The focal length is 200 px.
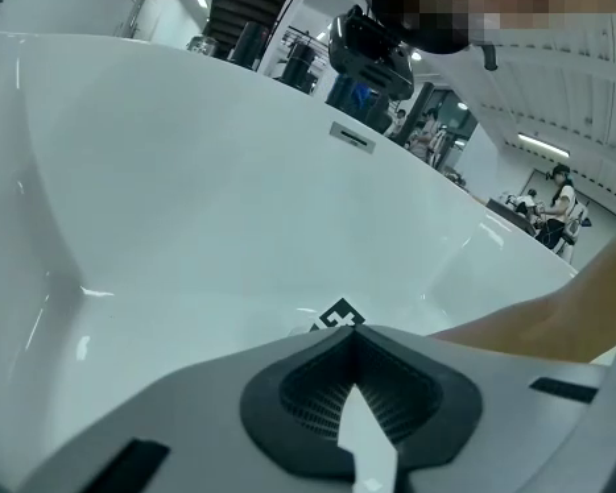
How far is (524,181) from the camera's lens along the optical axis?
300.8 cm

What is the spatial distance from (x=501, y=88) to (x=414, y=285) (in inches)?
162.79

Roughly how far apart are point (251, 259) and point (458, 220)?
2.320 ft

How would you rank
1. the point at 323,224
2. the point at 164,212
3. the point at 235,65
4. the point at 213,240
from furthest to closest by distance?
1. the point at 323,224
2. the point at 213,240
3. the point at 164,212
4. the point at 235,65

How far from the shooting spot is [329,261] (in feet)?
1.692

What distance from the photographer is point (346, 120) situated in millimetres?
343

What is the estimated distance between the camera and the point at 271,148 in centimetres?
33.7

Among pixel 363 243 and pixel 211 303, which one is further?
pixel 363 243

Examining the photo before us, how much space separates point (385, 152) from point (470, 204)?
1.557 ft

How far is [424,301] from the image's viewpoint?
0.751 meters

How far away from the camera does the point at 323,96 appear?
2297mm

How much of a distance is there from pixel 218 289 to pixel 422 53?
4377 mm

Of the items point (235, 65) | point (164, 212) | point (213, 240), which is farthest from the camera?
point (213, 240)

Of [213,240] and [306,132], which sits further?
[213,240]

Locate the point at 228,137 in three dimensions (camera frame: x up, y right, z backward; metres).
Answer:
(0.180, -0.140, -0.308)

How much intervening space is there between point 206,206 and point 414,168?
49.3 centimetres

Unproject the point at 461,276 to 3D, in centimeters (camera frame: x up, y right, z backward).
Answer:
(-13.4, 61.8, -66.3)

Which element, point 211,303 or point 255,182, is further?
point 211,303

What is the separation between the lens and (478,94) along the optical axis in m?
2.365

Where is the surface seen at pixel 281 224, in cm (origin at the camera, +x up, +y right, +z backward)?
(4.6, -5.6, -42.3)

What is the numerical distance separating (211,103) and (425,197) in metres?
0.564

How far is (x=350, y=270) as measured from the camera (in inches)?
21.82

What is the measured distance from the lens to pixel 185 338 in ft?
1.303
